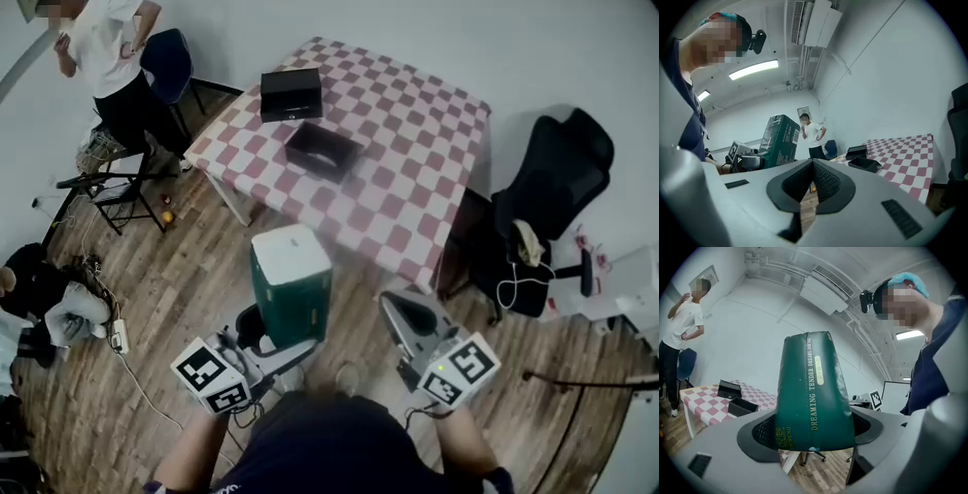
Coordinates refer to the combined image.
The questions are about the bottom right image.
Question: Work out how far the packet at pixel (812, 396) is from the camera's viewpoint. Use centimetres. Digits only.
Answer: 7.2

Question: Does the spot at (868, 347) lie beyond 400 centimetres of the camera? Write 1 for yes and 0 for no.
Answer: 0

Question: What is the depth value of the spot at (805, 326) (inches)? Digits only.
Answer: 57.6

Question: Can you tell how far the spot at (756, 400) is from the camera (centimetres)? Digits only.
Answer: 69.4

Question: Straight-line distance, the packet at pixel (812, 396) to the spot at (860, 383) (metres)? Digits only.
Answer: 2.743

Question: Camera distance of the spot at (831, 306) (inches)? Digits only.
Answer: 50.2

